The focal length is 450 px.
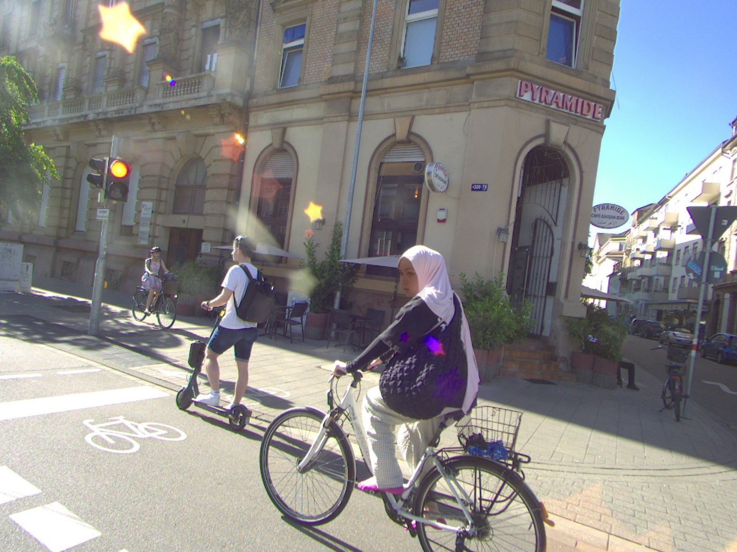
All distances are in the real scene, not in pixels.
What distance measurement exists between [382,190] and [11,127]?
1180cm

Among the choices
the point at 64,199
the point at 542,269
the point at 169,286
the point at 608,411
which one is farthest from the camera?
the point at 64,199

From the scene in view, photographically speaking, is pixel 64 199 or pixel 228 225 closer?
pixel 228 225

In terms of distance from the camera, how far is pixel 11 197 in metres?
13.1

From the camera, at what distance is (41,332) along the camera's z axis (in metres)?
8.17

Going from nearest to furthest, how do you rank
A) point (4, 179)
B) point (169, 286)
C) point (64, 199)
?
1. point (169, 286)
2. point (4, 179)
3. point (64, 199)

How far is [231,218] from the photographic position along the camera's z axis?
1406 cm

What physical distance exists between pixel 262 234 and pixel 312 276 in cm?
362

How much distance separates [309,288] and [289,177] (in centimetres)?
386

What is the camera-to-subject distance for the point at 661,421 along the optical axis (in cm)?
768

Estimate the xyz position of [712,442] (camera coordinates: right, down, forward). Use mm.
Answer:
(5082, 2371, 6826)

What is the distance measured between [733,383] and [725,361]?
892 centimetres

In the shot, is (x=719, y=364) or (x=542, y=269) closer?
(x=542, y=269)

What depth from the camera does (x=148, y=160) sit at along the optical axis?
52.9ft

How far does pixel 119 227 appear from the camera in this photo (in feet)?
57.5

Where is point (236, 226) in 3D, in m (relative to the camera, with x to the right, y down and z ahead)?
(-4.05, -1.47, 13.92)

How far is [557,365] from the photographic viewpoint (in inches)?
402

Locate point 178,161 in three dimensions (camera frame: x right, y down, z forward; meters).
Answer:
(-6.57, -3.80, 15.56)

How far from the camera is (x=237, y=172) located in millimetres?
13931

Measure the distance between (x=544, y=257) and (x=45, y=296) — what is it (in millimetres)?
14235

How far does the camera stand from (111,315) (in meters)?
11.1

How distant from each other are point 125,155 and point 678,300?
49.1 metres

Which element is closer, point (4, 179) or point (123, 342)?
point (123, 342)
